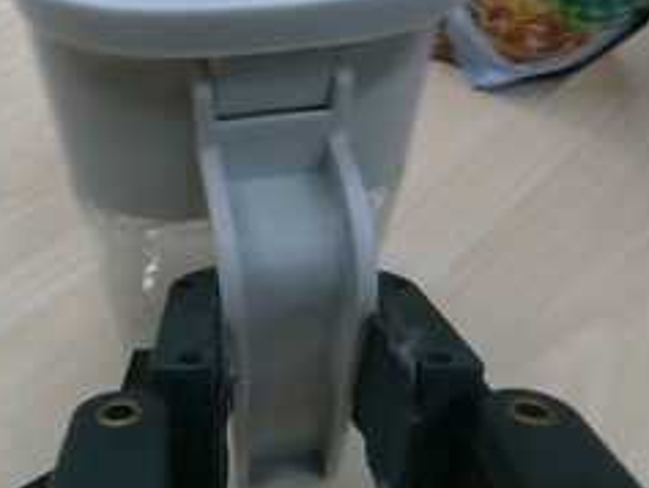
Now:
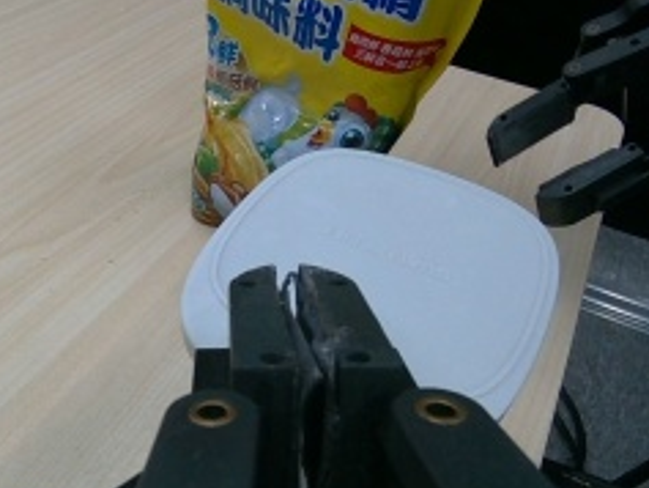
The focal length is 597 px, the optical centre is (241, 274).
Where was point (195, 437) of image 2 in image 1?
on the gripper
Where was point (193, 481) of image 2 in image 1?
on the gripper
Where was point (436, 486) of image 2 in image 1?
on the gripper
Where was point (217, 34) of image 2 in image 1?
out of view
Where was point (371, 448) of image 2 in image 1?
on the gripper
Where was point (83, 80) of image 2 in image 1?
out of view
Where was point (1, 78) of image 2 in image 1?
out of view
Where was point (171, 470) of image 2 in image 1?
on the gripper
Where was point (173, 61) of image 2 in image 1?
out of view
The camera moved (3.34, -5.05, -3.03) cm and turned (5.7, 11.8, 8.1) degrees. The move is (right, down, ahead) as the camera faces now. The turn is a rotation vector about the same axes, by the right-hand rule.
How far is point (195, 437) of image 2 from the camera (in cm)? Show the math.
In image 1: it moves with the camera, so can't triangulate
Depth ≈ 6.6 cm
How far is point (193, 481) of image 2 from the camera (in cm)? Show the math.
In image 1: it moves with the camera, so can't triangulate
Depth ≈ 5.9 cm
